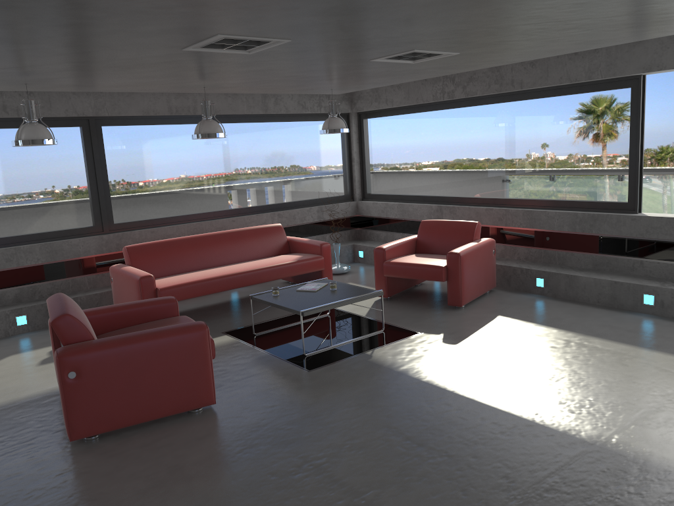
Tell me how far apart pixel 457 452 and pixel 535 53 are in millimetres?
3751

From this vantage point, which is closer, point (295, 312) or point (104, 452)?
point (104, 452)

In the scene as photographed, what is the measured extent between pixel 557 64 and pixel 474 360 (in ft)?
12.7

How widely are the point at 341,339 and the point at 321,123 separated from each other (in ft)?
15.9

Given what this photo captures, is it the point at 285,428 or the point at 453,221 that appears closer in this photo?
the point at 285,428

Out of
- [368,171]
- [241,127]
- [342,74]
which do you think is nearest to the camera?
[342,74]

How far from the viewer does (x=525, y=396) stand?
4.30 meters

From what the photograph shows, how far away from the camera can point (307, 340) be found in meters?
5.87

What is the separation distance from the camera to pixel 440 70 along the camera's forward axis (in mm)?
6335

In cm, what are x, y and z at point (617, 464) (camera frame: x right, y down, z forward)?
(161, 121, 336)

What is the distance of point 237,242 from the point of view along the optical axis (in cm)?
778

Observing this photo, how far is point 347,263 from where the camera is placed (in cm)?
964

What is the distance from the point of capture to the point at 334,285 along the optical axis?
6127mm

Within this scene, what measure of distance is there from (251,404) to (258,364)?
0.86 meters

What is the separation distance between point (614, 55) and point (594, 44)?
1.44 meters

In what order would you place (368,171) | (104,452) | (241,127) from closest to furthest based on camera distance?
(104,452) → (241,127) → (368,171)

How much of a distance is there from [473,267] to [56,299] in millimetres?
4369

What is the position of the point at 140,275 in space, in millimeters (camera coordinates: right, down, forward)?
(-2118, 238, 6294)

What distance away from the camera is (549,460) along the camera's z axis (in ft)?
11.3

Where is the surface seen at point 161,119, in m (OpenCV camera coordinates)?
(-2.38, -1.81, 7.92)

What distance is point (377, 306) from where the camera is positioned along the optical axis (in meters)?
6.96

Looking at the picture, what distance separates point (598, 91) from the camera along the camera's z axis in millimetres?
6692

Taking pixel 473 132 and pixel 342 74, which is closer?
pixel 342 74
